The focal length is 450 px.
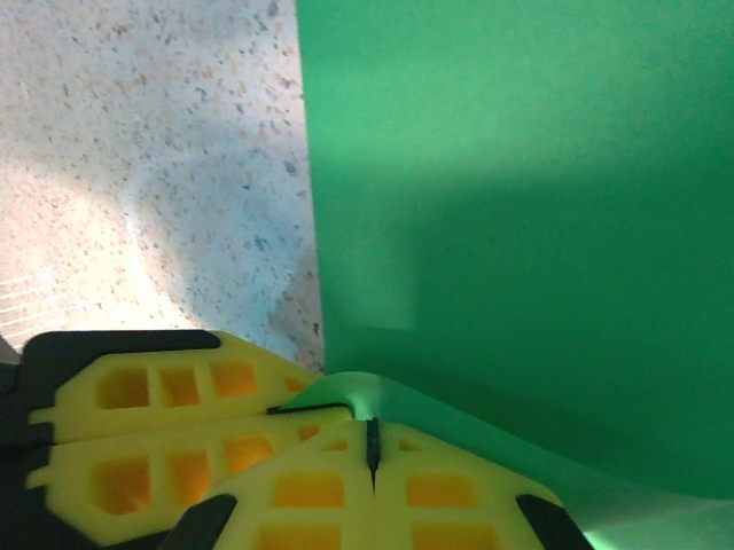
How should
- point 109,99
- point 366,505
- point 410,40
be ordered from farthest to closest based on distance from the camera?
1. point 109,99
2. point 410,40
3. point 366,505

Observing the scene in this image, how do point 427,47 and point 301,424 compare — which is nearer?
point 427,47

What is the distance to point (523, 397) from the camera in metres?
0.083

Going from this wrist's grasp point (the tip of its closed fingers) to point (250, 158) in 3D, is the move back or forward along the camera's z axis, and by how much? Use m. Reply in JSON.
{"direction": "forward", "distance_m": 0.027}

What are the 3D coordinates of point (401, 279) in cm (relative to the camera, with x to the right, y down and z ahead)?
(0.7, 0.0, 9.6)

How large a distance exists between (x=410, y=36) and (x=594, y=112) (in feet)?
0.118

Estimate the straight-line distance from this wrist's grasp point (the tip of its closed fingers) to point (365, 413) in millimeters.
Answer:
7

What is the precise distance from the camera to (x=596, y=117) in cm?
6.4

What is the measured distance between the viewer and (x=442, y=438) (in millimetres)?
84

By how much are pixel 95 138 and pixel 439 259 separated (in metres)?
0.167

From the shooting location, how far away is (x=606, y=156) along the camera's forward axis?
6.5 centimetres

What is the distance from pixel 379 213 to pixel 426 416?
0.139 feet

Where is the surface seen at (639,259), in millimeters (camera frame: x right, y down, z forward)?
(39, -3, 65)

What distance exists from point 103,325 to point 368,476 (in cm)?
22.3

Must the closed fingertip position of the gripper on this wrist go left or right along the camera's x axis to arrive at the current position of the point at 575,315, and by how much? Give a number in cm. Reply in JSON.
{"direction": "right", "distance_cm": 3.2}

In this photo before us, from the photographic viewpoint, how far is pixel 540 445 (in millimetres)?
81

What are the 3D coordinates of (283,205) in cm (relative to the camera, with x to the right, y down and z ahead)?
(-2.2, -1.9, 11.6)

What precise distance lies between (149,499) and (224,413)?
21 mm

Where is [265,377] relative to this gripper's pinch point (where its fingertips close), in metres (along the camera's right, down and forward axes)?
(-0.026, -0.011, 0.014)

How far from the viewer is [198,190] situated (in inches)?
5.57

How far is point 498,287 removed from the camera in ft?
0.266

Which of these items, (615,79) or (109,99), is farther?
(109,99)

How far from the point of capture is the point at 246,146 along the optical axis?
0.394 feet

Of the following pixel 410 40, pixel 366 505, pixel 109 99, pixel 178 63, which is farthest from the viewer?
pixel 109 99

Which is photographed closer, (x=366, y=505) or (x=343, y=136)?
(x=366, y=505)

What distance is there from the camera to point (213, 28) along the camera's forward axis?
116 mm

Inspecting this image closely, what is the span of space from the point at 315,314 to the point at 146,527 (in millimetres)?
60
